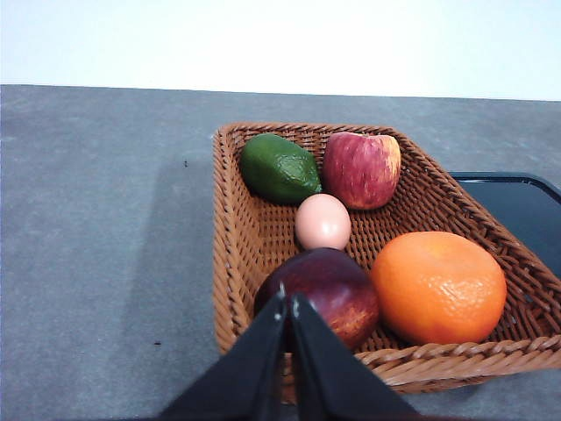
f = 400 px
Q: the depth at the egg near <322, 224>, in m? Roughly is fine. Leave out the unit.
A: 0.29
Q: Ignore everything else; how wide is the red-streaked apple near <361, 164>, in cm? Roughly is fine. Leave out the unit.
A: 7
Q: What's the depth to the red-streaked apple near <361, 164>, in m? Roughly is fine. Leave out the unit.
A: 0.34
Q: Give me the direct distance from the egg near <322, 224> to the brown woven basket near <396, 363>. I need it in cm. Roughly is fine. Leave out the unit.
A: 13
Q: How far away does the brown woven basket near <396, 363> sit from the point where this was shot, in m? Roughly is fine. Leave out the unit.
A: 0.17
